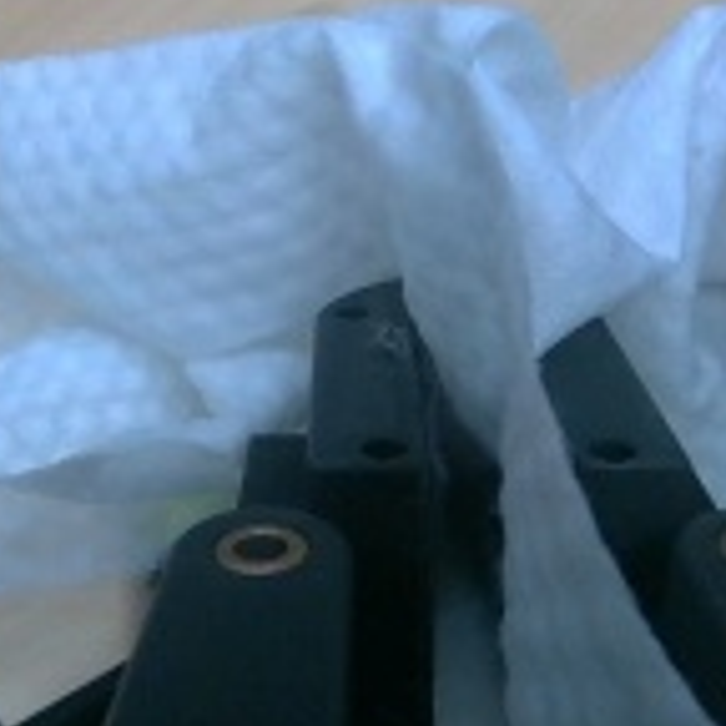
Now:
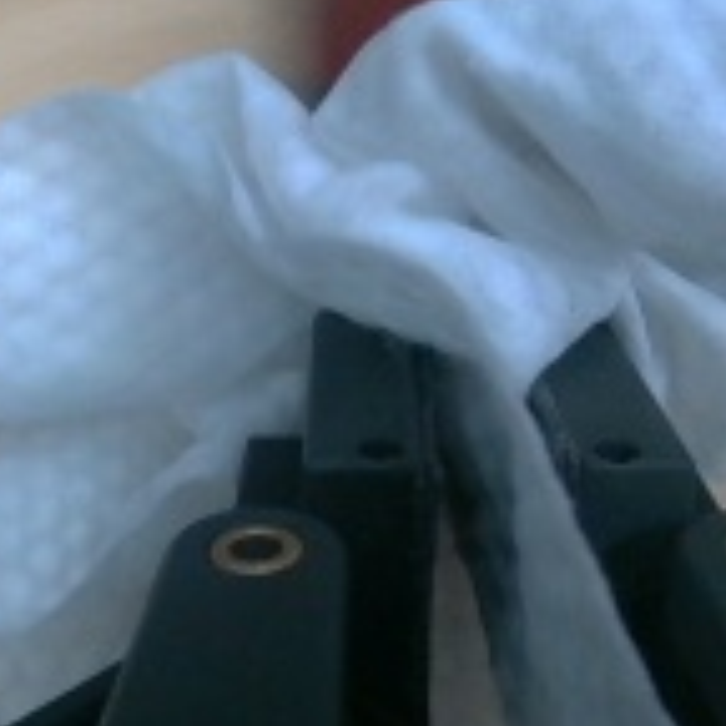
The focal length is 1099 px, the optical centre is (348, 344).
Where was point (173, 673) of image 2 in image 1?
on the gripper
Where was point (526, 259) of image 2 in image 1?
moved
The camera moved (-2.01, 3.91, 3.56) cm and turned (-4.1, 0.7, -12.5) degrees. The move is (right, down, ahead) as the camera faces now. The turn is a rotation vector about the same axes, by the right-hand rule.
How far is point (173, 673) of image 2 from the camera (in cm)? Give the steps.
Same point in image 1: it moves with the camera, so can't triangulate
Estimated depth ≈ 5.9 cm
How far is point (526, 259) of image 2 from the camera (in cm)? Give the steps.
Same point in image 1: it moved, so can't triangulate
Estimated depth ≈ 8.5 cm
